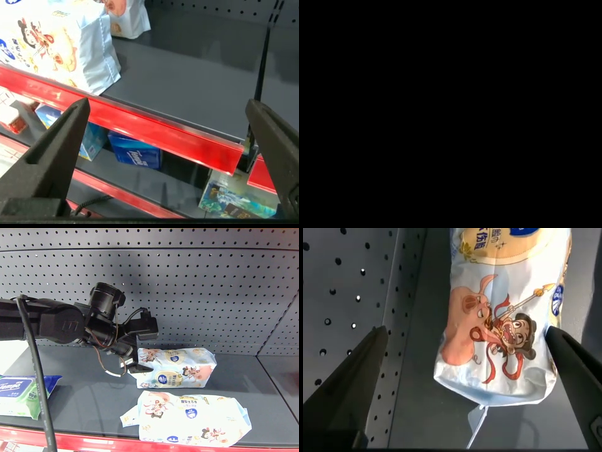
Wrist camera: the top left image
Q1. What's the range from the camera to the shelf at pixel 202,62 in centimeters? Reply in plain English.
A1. Looking through the camera, the shelf at pixel 202,62 is about 33.0 centimetres away.

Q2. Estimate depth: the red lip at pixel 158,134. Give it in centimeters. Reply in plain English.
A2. From the look of it, the red lip at pixel 158,134 is 27.1 centimetres from the camera.

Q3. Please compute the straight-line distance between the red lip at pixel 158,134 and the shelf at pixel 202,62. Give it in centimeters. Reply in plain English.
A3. Straight-line distance, the red lip at pixel 158,134 to the shelf at pixel 202,62: 14.6 centimetres.

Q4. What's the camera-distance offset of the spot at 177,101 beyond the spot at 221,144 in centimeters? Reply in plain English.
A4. The spot at 177,101 sits deeper in the scene than the spot at 221,144, by 4.3 centimetres.

